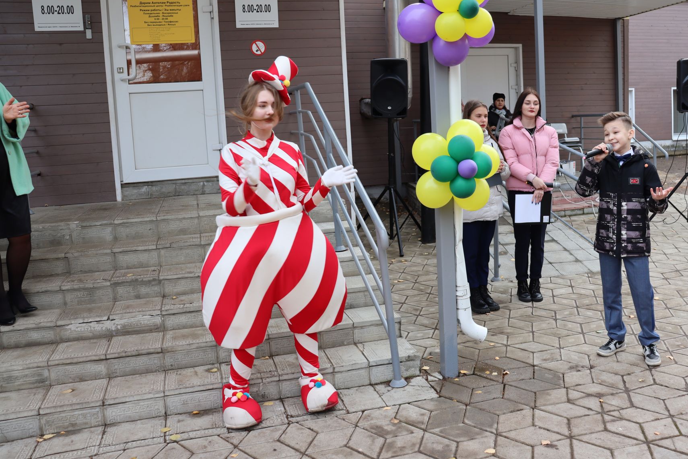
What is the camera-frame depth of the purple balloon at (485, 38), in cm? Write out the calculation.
Edge pixels: (468, 44), (494, 31)
Real size across the line of sight: about 16.1 cm
Size in the image = sqrt((494 - 468)^2 + (44 - 31)^2) = 29 px
Focal length: about 610 px
Distance from the camera = focal length * real size / size in the image = 610 * 16.1 / 29 = 338.7 cm
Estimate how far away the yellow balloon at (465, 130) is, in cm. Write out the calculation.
Edge pixels: (447, 130), (483, 141)
Real size across the line of sight: about 20.4 cm
Size in the image = sqrt((483 - 447)^2 + (141 - 130)^2) = 38 px
Distance from the camera = focal length * real size / size in the image = 610 * 20.4 / 38 = 327.5 cm
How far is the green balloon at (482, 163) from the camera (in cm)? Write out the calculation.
Edge pixels: (481, 151), (481, 178)
Real size across the line of sight: about 15.0 cm
Size in the image = 178 - 151 = 27 px
Distance from the camera = focal length * real size / size in the image = 610 * 15.0 / 27 = 338.9 cm
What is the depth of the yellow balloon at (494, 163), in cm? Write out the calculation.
Edge pixels: (484, 143), (489, 176)
Real size across the line of sight: about 18.9 cm
Size in the image = sqrt((489 - 484)^2 + (176 - 143)^2) = 33 px
Distance from the camera = focal length * real size / size in the image = 610 * 18.9 / 33 = 349.4 cm
